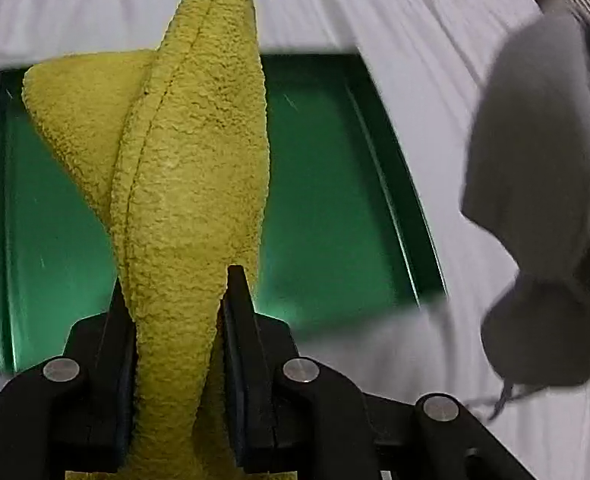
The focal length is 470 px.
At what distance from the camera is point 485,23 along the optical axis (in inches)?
19.71

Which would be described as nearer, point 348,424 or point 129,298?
point 348,424

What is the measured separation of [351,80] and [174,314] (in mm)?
346

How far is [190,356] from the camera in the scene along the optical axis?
9.2 cm

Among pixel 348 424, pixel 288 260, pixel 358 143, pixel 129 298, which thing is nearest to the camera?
pixel 348 424

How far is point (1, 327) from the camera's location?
0.228 metres

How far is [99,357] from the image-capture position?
0.079 metres

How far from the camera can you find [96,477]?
3.30 inches

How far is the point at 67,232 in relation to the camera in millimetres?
272

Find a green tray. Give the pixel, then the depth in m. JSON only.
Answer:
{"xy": [333, 198], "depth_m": 0.358}

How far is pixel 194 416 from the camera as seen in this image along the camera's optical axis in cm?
8.9

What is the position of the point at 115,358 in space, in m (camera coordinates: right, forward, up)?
(-0.032, 0.080, -0.023)

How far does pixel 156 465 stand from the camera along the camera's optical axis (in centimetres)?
8.4

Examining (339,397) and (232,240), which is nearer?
(339,397)

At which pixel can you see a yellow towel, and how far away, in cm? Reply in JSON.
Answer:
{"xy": [189, 183], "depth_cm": 10.1}

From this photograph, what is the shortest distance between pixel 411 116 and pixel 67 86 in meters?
0.346

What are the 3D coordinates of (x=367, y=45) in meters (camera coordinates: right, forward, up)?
(0.077, 0.417, 0.180)

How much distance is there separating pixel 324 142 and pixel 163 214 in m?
0.290

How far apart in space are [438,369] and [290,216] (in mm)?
163
